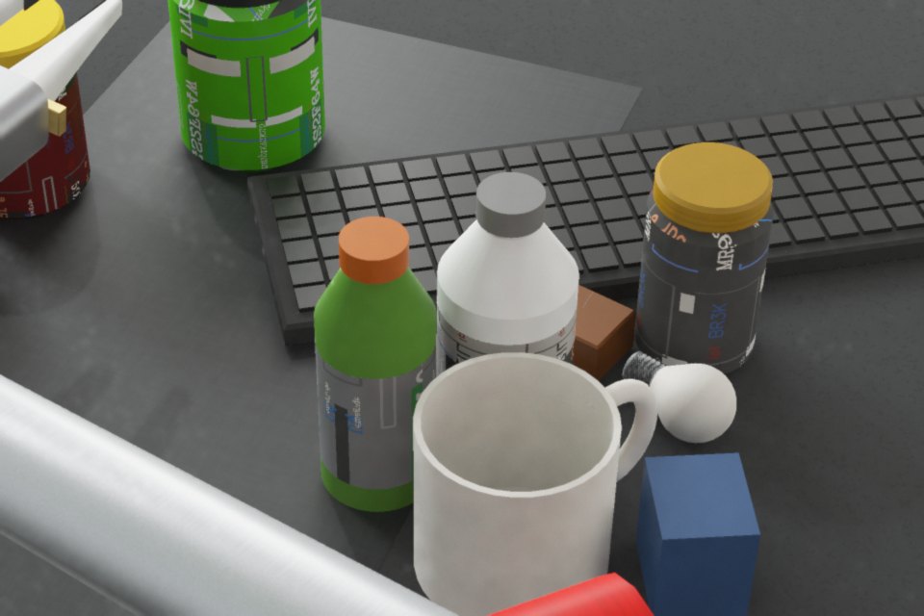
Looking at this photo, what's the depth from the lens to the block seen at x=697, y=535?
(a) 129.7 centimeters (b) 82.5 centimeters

(b)

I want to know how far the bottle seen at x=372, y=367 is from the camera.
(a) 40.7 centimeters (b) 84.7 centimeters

(b)

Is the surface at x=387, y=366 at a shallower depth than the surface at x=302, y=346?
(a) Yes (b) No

(a)

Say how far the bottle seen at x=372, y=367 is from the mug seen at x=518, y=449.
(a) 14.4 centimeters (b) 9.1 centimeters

(b)

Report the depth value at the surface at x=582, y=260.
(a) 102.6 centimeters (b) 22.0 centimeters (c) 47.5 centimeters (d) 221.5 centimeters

(a)

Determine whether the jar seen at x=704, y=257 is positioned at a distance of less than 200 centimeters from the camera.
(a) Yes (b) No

(a)

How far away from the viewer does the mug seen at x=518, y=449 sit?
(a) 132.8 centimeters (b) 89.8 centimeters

(b)

